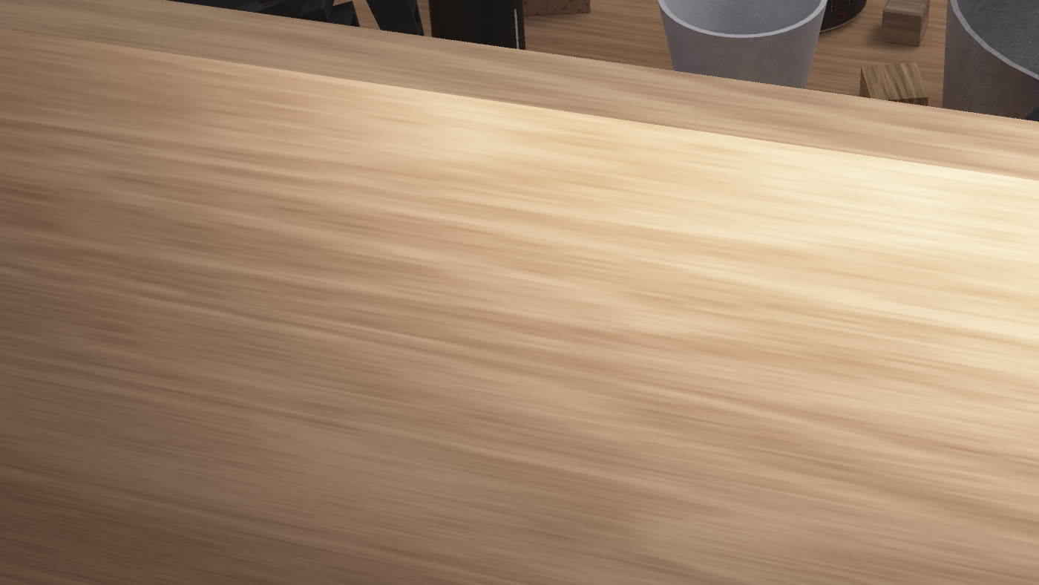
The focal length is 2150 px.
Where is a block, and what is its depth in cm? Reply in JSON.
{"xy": [905, 21], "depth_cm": 121.4}
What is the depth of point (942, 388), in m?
0.457
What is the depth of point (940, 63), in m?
1.209
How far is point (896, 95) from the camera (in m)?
1.155
